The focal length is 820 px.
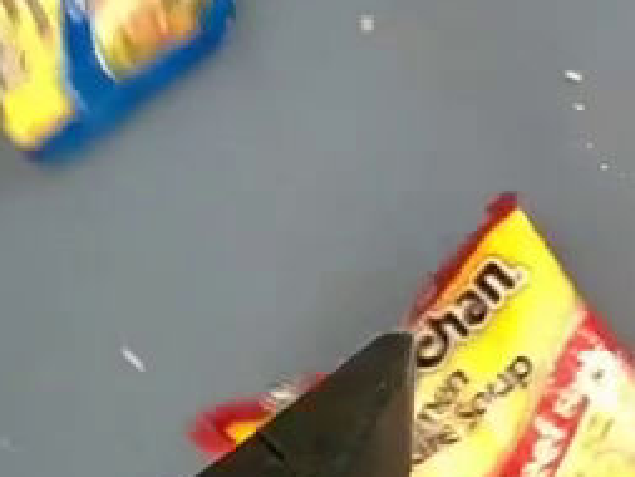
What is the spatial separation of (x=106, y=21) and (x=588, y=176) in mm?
201

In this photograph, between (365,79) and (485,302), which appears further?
(365,79)

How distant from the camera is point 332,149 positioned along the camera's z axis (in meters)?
0.328

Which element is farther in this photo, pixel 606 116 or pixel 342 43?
pixel 342 43

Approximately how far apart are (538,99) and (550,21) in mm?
33

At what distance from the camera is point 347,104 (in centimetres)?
33.1

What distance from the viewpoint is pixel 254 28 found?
359mm

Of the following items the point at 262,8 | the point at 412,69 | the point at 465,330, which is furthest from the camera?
the point at 262,8

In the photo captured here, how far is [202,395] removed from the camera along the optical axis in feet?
1.043

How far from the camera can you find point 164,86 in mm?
367

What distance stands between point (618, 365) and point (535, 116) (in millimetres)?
111

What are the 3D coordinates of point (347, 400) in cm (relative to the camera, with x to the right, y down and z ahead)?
(0.3, 1.6, 8.5)

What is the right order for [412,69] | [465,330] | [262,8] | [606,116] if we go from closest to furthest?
[465,330]
[606,116]
[412,69]
[262,8]

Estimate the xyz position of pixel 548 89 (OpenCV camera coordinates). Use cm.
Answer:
(8.7, -5.6, 30.0)

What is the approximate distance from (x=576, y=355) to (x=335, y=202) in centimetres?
12.4

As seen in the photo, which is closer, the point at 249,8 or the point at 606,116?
the point at 606,116

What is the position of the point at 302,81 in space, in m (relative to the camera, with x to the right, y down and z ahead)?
(-0.005, -0.064, 0.343)

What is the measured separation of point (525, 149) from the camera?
297mm

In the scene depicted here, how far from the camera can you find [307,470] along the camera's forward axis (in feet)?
0.232

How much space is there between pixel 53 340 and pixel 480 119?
0.190 metres

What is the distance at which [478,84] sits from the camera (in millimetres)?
312

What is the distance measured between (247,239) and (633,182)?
0.487 feet

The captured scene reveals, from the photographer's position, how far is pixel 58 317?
1.156ft
